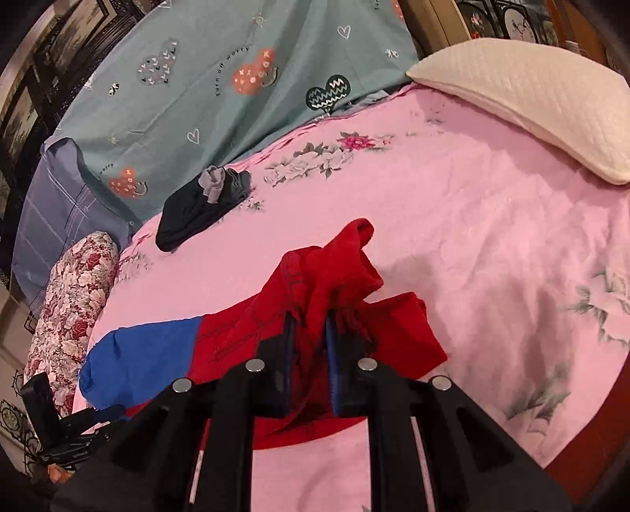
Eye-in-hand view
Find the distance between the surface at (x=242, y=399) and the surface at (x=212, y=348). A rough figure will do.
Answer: Approximately 194 millimeters
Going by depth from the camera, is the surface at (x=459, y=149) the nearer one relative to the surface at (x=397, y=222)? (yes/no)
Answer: No
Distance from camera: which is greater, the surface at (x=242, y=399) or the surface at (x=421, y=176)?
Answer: The surface at (x=421, y=176)
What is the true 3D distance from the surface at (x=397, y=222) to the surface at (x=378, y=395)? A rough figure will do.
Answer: Approximately 234 millimeters
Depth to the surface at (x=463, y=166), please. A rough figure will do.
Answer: Approximately 289 millimeters
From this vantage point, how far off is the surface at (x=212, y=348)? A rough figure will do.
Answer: Approximately 227 millimeters
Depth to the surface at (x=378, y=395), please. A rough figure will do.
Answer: Approximately 63 millimeters
